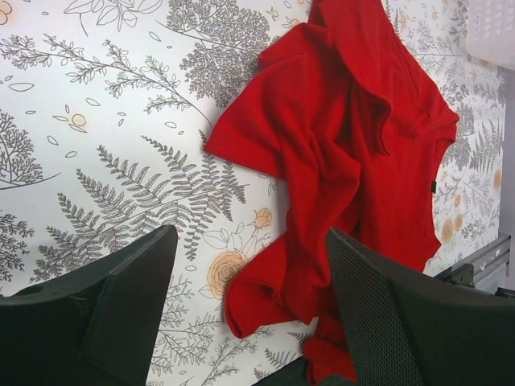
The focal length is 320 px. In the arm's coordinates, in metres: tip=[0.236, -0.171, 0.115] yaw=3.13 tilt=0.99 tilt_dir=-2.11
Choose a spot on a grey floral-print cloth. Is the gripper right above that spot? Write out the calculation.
Grey floral-print cloth: at (117, 88)
Going straight down, the gripper lands at: (166, 213)
Error right in the picture ≈ -0.033 m
Error up in the picture ≈ 0.083 m
Picture right, in the arm's axes = (cos(yaw), sin(yaw)) = (cos(3.13), sin(3.13)) = (-1.000, 0.012)
Picture up, in the arm's axes = (-sin(yaw), cos(yaw)) = (-0.012, -1.000)
Move = error right × picture right + error up × picture up = -0.033 × (-1.000, 0.012) + 0.083 × (-0.012, -1.000) = (0.032, -0.083) m
New position = tip + move = (0.236, -0.171) + (0.032, -0.083) = (0.268, -0.254) m
Length of the move = √(0.032² + (-0.083)²) = 0.089 m
Lined up (within 0.02 m)? 0.089 ≥ 0.02, so no
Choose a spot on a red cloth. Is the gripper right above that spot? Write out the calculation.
Red cloth: at (342, 117)
Going straight down, the gripper lands at: (166, 213)
Error right in the picture ≈ 0.159 m
Error up in the picture ≈ 0.082 m
Picture right, in the arm's axes = (cos(yaw), sin(yaw)) = (cos(3.13), sin(3.13)) = (-1.000, 0.012)
Picture up, in the arm's axes = (-sin(yaw), cos(yaw)) = (-0.012, -1.000)
Move = error right × picture right + error up × picture up = 0.159 × (-1.000, 0.012) + 0.082 × (-0.012, -1.000) = (-0.160, -0.080) m
New position = tip + move = (0.236, -0.171) + (-0.160, -0.080) = (0.076, -0.251) m
Length of the move = √((-0.160)² + (-0.080)²) = 0.179 m
Lined up (within 0.02 m)? 0.179 ≥ 0.02, so no
